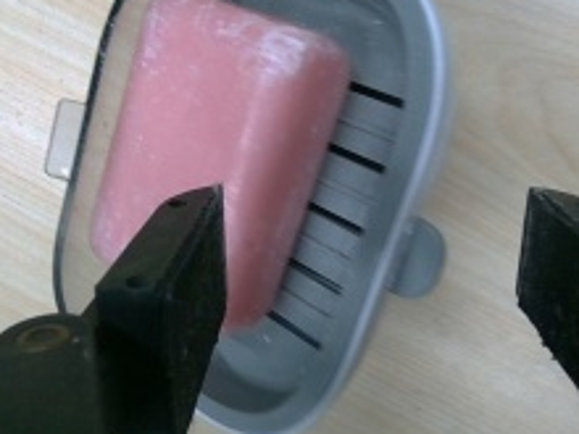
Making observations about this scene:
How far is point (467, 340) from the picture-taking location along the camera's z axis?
0.640 ft

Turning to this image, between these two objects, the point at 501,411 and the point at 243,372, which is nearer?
the point at 243,372

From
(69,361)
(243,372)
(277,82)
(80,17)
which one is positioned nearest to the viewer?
(69,361)

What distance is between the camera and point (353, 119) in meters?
0.151

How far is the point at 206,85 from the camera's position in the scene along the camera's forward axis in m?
0.143

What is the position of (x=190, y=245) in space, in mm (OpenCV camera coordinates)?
(-14, 4, 82)

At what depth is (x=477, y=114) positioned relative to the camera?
0.583 feet

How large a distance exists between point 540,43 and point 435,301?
9.0 centimetres

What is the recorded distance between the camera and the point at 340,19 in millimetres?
153

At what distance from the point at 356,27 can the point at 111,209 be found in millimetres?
83

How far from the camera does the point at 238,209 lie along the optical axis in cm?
14.4

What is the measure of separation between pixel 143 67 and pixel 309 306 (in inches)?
3.08

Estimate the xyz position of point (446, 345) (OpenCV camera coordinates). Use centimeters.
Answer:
(5.4, 4.5, 19.7)

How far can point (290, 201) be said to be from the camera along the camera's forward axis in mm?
147

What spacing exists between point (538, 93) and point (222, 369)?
128mm

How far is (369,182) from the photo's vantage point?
0.491 feet

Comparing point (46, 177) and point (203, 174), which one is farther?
point (46, 177)

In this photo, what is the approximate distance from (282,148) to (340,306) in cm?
4.4

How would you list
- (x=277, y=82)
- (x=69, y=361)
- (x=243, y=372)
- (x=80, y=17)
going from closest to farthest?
(x=69, y=361), (x=277, y=82), (x=243, y=372), (x=80, y=17)

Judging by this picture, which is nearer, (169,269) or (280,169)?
(169,269)

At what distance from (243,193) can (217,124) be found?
0.060 feet

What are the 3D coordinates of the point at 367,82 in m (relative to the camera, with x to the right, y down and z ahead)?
(0.021, -0.036, 0.150)

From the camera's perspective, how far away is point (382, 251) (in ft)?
0.473
